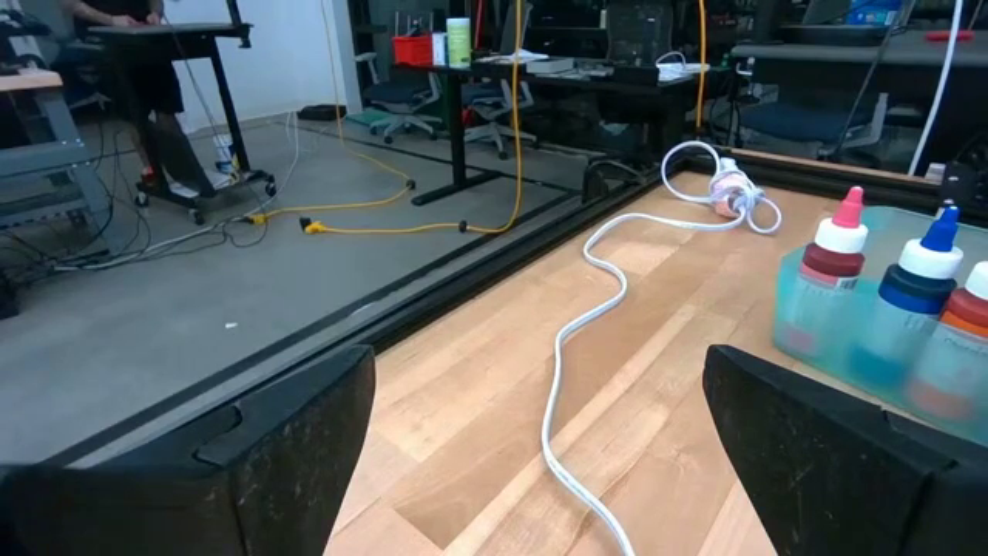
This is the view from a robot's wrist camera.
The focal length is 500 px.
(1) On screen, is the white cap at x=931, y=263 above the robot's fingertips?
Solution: yes
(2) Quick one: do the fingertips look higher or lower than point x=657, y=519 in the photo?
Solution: higher
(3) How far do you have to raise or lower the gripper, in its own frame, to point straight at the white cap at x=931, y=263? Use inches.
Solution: down 1.2 inches
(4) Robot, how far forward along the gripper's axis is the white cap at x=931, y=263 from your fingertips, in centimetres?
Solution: around 18.1 centimetres
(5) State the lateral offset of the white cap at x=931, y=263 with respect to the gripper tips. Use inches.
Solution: right 9.6 inches
